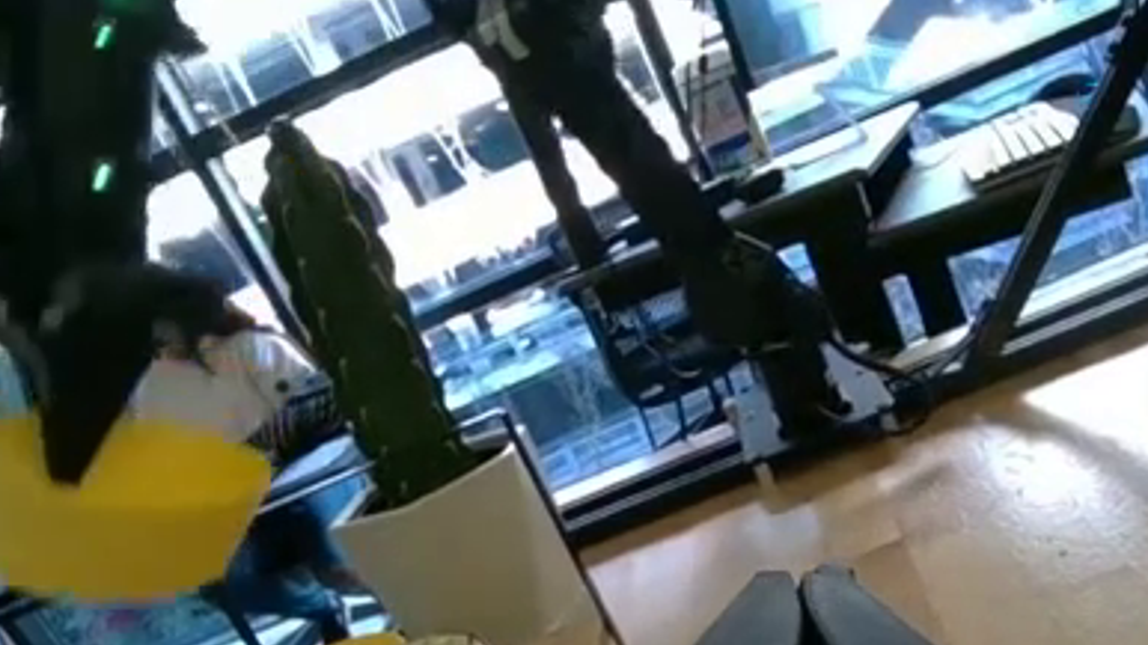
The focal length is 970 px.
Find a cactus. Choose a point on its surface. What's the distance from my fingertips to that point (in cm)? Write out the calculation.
Where the fingertips would meet: pixel (797, 609), depth ≈ 11.0 cm
Cactus: pixel (331, 254), depth ≈ 56.5 cm
Ahead = object depth − fingertip depth = 56.5 − 11.0 = 45.5 cm
Right of the fingertips ≈ -23.2 cm
Down from the fingertips ≈ -12.9 cm
Straight-line distance = √(ahead² + right² + down²) = √(45.5² + (-23.2)² + (-12.9)²) = 52.7 cm
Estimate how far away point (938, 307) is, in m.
1.275
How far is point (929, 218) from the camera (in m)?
1.139
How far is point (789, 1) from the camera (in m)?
3.131
